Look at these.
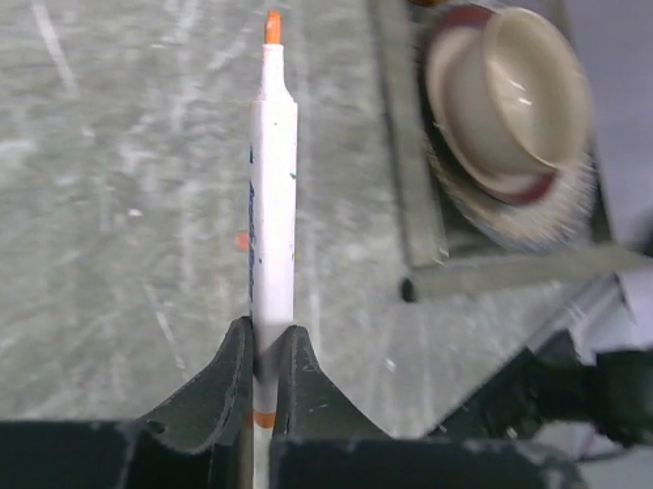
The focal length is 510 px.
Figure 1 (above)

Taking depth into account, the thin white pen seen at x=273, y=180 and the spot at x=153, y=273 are 8 inches apart.
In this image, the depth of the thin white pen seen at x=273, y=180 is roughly 5 inches.
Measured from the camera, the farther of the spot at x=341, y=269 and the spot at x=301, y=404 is the spot at x=341, y=269.
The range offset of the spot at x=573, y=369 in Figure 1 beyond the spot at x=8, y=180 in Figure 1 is 10 inches.
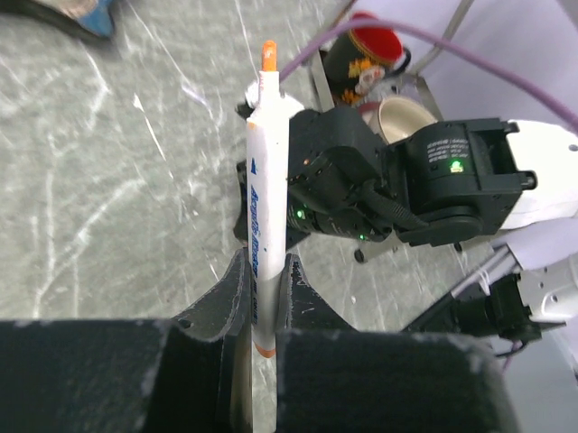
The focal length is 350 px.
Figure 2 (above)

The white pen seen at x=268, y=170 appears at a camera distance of 4 inches.
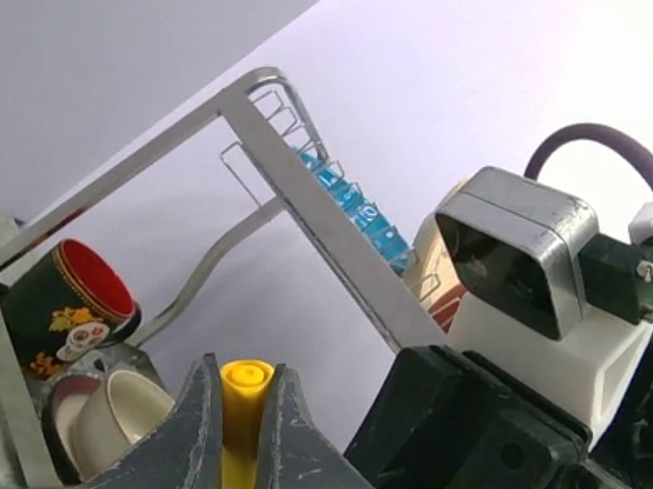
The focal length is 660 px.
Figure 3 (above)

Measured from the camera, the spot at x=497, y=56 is 38 inches away.
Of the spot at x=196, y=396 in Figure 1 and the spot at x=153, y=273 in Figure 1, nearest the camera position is the spot at x=196, y=396 in Figure 1.
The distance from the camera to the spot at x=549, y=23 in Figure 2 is 25 inches.
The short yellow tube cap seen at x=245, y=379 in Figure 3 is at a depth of 5 inches.
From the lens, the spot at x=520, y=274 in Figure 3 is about 7 inches away.
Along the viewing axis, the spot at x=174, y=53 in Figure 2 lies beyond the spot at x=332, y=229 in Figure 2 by 8 inches.
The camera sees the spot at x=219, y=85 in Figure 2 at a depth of 21 inches.
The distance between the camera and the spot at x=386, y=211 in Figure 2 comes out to 10 inches.
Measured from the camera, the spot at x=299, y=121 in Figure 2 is 10 inches away.
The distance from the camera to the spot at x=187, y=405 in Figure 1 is 3 inches.
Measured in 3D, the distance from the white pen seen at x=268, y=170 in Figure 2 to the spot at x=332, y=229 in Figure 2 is 8 inches.
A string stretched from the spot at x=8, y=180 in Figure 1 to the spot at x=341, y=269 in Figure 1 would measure 10 inches.
